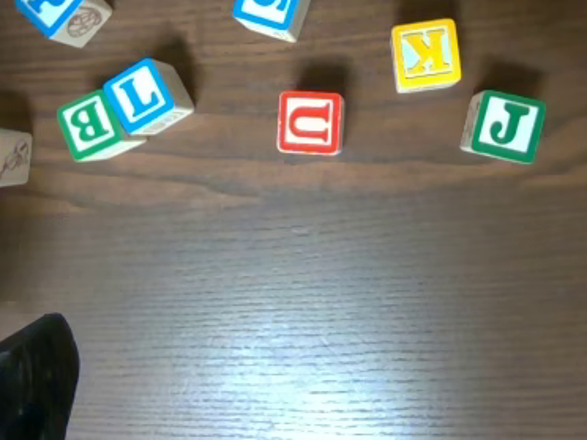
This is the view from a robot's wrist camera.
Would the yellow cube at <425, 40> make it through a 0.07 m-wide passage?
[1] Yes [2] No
1
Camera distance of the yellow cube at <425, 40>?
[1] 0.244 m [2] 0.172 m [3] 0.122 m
1
